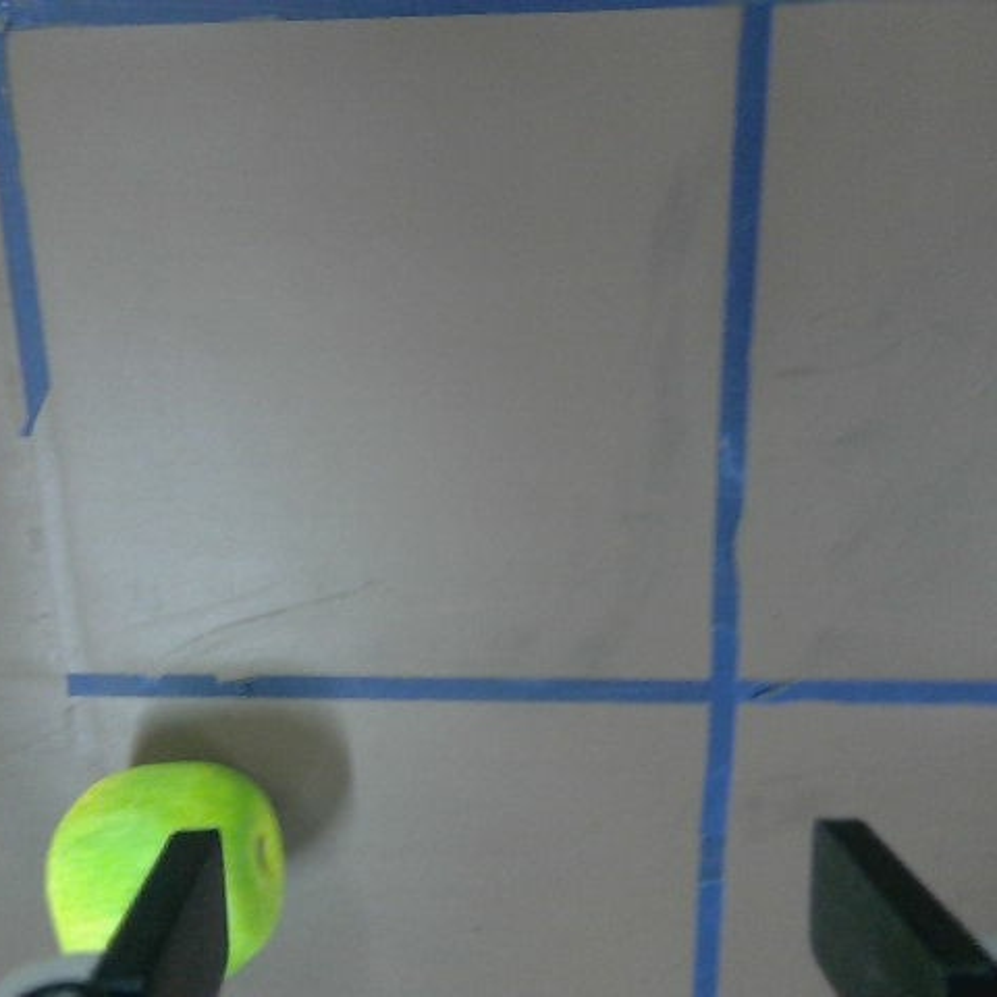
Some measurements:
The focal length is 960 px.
Which direction and how far sideways to align the fingertips with the apple (inches)? Tell me briefly.
For the apple: 4.8 inches to the left.
Along the gripper's pointing direction, how far is the fingertip plane from the apple (inches)? Tell me briefly.
5.8 inches forward.
